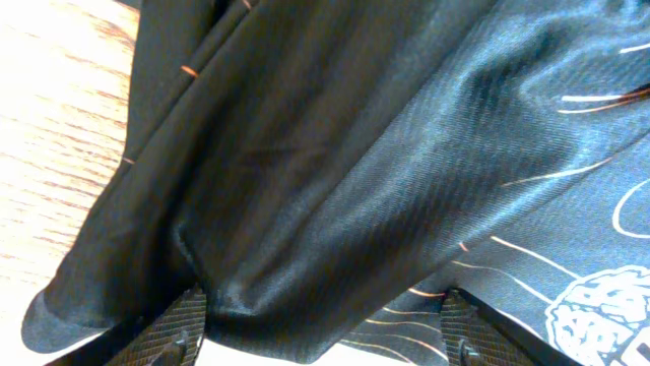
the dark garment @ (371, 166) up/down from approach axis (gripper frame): up 40 mm
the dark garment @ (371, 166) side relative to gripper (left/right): right
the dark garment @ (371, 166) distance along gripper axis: 6 mm
